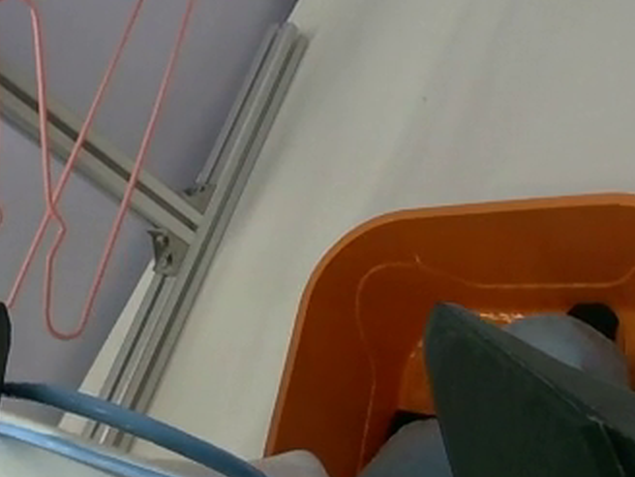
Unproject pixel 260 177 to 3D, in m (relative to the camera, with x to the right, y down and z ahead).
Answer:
(-0.070, -0.073, 0.905)

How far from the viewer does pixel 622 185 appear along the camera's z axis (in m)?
0.674

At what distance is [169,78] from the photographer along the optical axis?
89.8 cm

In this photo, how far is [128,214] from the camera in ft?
2.902

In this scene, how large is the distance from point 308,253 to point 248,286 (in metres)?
0.078

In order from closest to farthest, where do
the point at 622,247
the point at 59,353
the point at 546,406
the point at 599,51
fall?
the point at 546,406 → the point at 622,247 → the point at 599,51 → the point at 59,353

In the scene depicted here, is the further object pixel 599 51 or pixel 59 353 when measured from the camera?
pixel 59 353

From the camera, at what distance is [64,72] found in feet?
2.601

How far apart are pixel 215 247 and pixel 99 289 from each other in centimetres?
15.1

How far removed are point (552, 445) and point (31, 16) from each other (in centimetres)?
75.8

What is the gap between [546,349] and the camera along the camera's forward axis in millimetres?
516

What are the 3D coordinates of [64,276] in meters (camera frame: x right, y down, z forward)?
(-0.290, 0.044, 0.846)

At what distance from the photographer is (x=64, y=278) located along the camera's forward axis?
2.774 feet

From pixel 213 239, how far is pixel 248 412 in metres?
0.218

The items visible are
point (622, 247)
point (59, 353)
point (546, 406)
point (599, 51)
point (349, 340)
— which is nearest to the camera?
point (546, 406)

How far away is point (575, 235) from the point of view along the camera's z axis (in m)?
0.524

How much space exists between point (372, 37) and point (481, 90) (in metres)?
0.182

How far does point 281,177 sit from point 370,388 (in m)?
0.337

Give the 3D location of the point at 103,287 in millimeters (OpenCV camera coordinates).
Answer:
(-257, 60, 890)

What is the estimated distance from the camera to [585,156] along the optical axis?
0.703 meters

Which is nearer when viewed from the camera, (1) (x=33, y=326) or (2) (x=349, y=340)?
(2) (x=349, y=340)

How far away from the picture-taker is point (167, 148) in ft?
3.029
